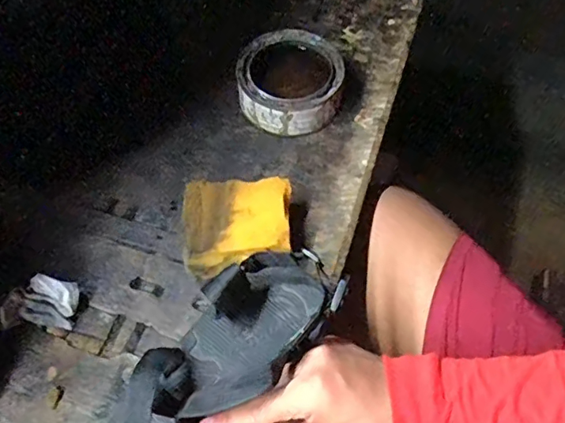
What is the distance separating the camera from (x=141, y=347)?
0.410 m

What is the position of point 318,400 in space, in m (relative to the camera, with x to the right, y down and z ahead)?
(0.023, 0.121, 0.330)

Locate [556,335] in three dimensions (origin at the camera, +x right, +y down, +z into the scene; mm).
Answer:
(234, 106, 440)

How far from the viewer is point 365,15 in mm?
571

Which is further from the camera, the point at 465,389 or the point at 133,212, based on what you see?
the point at 133,212

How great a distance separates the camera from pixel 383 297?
468 millimetres

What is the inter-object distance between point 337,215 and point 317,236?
28 mm

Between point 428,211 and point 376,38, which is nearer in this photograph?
point 428,211

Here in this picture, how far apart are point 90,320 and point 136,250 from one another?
0.068 metres

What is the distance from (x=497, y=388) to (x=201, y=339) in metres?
0.207

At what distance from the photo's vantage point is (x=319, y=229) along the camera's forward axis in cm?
45.8

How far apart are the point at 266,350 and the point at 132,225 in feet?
0.553

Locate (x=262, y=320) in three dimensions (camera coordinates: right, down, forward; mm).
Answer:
(-15, 85, 400)

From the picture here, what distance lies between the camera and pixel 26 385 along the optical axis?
0.397 metres

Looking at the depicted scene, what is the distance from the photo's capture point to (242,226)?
1.366 feet

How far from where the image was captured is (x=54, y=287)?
1.328 feet

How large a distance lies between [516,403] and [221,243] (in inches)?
9.20

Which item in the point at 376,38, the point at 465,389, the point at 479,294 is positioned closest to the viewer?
the point at 465,389

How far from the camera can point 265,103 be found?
0.476 m

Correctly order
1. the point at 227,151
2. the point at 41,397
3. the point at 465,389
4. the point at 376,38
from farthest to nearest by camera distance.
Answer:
the point at 376,38 → the point at 227,151 → the point at 41,397 → the point at 465,389

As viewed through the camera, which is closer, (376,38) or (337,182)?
(337,182)

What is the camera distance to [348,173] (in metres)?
0.486

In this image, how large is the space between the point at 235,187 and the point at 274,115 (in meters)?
0.096
